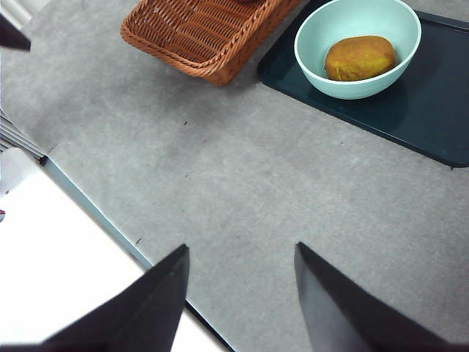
If this photo were rotated 90 degrees clockwise, would the dark tray seen at (421, 113) end up nearer the bottom or top?
Options: bottom | top
-> bottom
Would turning the camera right swing it toward or away from the dark tray seen at (421, 113)?
Options: away from | toward
-> toward
Swinging the camera to the right, is the bowl seen at (339, 20) lost from view later or earlier than the middle of the current shot?
Options: earlier | later
-> later
